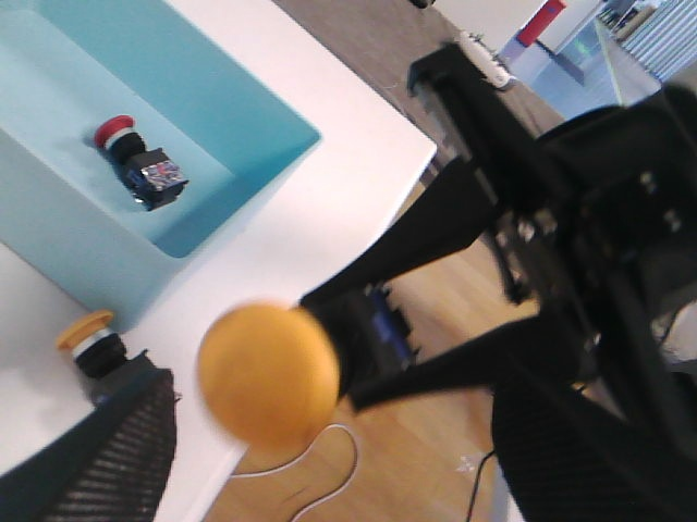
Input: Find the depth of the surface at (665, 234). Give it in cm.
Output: 15.4
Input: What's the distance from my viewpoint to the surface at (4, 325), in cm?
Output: 33.6
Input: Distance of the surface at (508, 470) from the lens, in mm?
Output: 100
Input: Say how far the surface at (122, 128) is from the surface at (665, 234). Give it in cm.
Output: 42.7
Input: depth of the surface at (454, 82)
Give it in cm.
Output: 18.8
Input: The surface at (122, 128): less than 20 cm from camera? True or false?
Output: false
